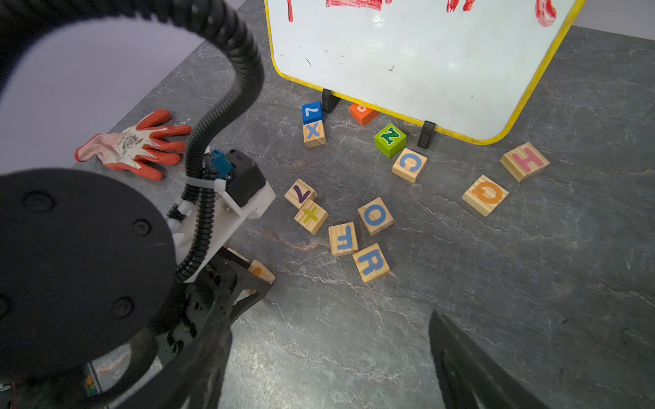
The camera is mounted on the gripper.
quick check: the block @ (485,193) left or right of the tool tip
Right.
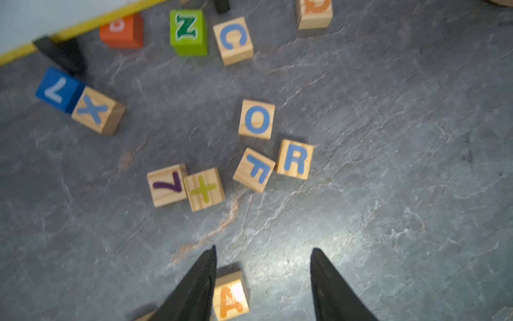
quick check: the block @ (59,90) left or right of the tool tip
Left.
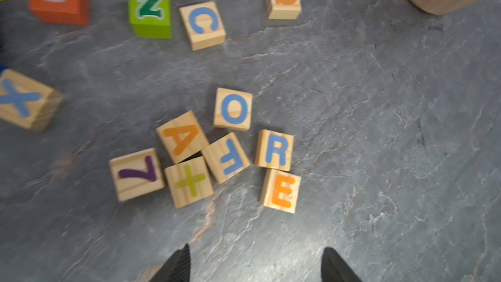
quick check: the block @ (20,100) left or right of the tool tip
Left.
